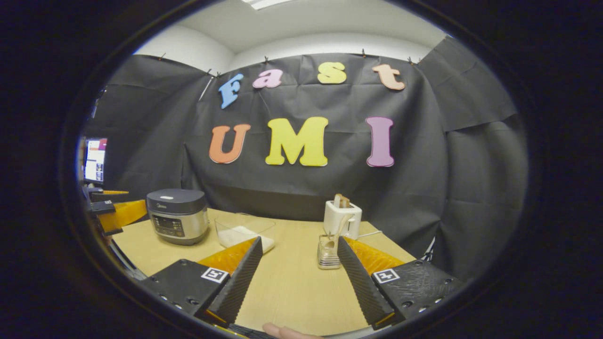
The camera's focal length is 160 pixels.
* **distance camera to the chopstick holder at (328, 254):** 40.7 centimeters.
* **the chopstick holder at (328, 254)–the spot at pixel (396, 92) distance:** 103.4 centimeters.
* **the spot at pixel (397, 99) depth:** 65.0 centimeters.
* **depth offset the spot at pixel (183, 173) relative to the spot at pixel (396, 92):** 30.7 centimeters.
